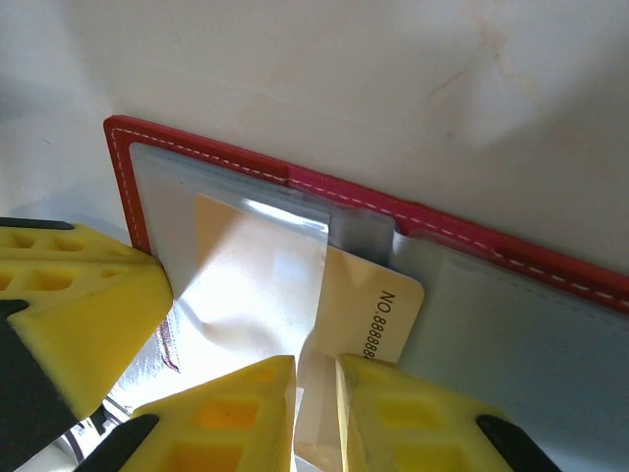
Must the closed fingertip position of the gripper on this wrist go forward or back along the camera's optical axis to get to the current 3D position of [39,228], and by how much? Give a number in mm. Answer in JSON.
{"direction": "forward", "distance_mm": 26}

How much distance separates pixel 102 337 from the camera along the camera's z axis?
0.325ft

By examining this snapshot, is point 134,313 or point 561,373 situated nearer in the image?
point 561,373

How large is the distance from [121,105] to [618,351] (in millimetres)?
122

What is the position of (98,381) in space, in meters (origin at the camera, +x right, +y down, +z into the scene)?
(-0.056, 0.038, 0.100)

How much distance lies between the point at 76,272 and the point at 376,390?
0.084 meters

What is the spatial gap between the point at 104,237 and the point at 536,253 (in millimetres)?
121

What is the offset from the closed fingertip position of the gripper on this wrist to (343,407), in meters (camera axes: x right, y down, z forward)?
(0.005, 0.003, -0.012)

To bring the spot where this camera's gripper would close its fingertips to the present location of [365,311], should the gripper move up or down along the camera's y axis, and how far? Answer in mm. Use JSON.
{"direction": "up", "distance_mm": 18}

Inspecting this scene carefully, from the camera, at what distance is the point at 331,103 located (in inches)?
2.73

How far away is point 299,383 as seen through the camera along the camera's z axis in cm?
10.8

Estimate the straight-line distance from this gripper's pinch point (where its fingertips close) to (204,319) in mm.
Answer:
45

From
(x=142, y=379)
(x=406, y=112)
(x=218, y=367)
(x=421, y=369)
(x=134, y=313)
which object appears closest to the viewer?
(x=406, y=112)

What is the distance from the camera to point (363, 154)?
0.232ft

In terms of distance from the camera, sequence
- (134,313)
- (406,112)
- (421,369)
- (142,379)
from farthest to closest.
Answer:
1. (142,379)
2. (134,313)
3. (421,369)
4. (406,112)

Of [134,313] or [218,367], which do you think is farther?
[218,367]

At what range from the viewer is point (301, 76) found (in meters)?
0.070

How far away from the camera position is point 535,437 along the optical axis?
0.259 ft

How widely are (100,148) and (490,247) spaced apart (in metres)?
0.114

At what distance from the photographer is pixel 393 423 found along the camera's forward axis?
0.071 meters

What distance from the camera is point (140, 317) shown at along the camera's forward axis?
0.357 feet

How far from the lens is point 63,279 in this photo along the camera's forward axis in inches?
4.06

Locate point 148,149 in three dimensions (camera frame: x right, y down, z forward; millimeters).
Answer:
(-43, -22, 100)

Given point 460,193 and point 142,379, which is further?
point 142,379

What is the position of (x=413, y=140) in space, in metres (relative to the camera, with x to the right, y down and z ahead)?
(0.017, -0.016, 0.064)

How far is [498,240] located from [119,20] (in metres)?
0.094

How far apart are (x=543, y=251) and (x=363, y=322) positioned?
38 mm
